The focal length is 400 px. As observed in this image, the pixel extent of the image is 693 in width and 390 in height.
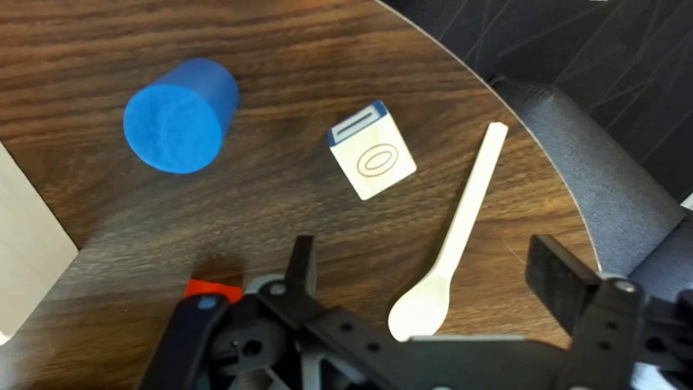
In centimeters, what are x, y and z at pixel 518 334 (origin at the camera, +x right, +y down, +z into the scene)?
(12.1, 9.8, 28.4)

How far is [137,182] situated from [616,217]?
121.2 cm

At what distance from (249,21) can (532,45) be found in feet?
4.101

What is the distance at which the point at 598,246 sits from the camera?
43.66 inches

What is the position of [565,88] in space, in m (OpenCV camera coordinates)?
(0.695, -0.354, 1.278)

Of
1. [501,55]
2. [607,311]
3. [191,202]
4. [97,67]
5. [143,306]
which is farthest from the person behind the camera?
[501,55]

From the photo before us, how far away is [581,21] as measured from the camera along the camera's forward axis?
1188 millimetres

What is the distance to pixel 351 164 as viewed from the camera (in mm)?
174

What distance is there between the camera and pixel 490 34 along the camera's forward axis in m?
1.167

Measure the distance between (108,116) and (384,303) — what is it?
18.3cm

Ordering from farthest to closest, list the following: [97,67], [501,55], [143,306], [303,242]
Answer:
[501,55]
[143,306]
[97,67]
[303,242]

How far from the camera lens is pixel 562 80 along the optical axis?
1.265m

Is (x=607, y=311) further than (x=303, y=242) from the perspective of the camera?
No

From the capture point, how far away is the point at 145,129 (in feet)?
0.414

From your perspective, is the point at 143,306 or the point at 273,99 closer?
the point at 273,99

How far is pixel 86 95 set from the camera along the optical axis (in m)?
0.175

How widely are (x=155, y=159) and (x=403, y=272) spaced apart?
0.160 m

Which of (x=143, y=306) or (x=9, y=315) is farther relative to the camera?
(x=143, y=306)

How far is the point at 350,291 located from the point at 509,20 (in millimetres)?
1174

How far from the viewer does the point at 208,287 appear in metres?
0.222

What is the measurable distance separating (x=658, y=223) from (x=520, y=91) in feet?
1.894

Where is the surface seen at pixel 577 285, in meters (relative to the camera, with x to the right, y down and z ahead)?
(0.074, 0.028, 0.128)

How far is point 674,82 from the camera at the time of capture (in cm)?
132.2
